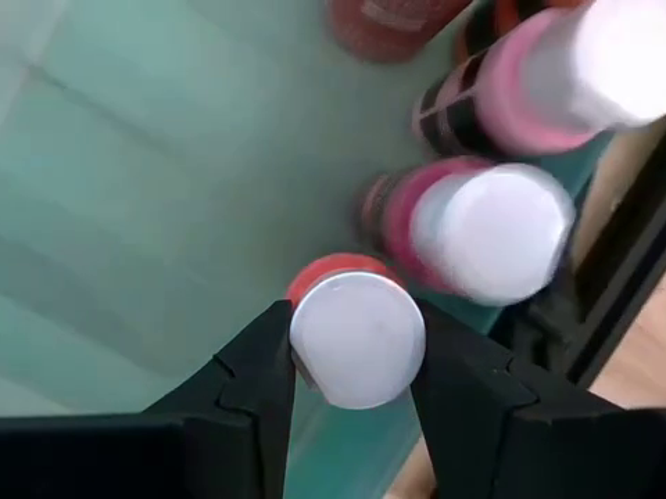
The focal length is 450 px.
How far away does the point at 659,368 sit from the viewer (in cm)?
21.3

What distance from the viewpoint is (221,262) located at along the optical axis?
0.602 feet

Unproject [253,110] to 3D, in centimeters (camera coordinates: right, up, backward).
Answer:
(-3.2, 5.5, -17.7)

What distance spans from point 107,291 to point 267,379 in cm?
13.7

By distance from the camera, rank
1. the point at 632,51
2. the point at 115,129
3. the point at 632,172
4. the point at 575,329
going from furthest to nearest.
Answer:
the point at 632,172 > the point at 115,129 > the point at 575,329 > the point at 632,51

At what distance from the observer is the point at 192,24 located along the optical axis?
17.0 centimetres

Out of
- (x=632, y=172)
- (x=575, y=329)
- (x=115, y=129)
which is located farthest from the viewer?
(x=632, y=172)

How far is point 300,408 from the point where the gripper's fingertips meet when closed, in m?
0.10

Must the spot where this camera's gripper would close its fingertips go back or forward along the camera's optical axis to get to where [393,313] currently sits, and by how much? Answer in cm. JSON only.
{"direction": "back", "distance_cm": 2.1}

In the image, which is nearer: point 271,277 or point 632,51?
point 632,51

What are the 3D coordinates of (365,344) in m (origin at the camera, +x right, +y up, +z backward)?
(0.006, -0.018, -0.088)

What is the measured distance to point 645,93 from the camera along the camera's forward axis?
88 millimetres

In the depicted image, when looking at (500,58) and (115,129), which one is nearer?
(500,58)

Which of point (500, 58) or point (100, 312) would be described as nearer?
point (500, 58)

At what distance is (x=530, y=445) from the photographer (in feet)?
0.19

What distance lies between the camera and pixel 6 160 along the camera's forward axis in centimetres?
16.8

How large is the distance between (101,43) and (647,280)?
23.6 centimetres

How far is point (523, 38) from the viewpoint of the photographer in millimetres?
110

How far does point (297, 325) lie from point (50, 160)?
0.14 m

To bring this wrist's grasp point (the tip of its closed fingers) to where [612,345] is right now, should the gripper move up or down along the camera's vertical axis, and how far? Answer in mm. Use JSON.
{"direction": "down", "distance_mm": 23}

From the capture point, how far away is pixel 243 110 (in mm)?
177

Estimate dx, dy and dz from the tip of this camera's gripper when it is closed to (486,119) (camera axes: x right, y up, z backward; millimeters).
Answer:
(35, 53, -14)

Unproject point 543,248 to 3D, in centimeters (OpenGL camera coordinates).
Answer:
(4.1, 0.0, -9.0)

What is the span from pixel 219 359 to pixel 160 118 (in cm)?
13.1

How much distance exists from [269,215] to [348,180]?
0.116ft

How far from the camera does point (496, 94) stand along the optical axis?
0.12 meters

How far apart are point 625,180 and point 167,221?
0.640 ft
